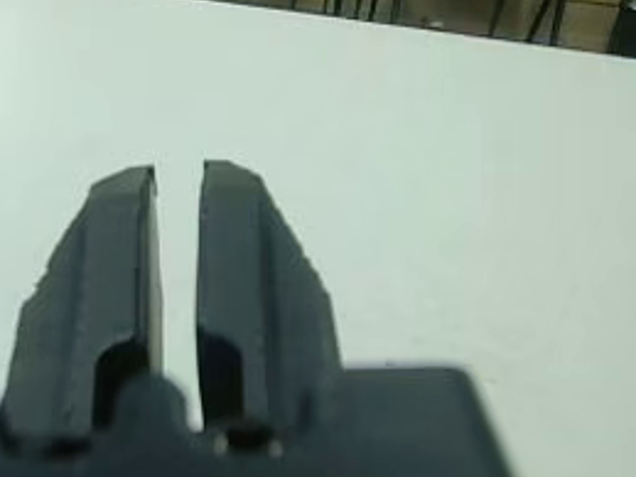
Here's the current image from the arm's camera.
Range to the spot at 114,65 in cm?
The spot at 114,65 sits 48 cm from the camera.
Need depth of the spot at 489,365 from the camera. Report lengths in cm.
The distance between the camera and the spot at 489,365 comes out to 29 cm.
What is the distance between the camera and the spot at 300,183 in cm?
In camera coordinates, the spot at 300,183 has a depth of 38 cm.
From the camera's viewpoint, is the spot at 374,227 closer in than the spot at 426,102?
yes
depth from camera for the spot at 499,178
Report lengths in cm.
The camera is separated from the spot at 499,178 by 41 cm.
How far off is the spot at 484,180 from whoever took this picture in cm?
Relative to the camera, the spot at 484,180 sits at a depth of 41 cm.
what is distance between the spot at 426,102 and the spot at 300,183
Report lengths in cm.
Measured point to point, the spot at 426,102 and the spot at 300,183 are 14 cm apart.
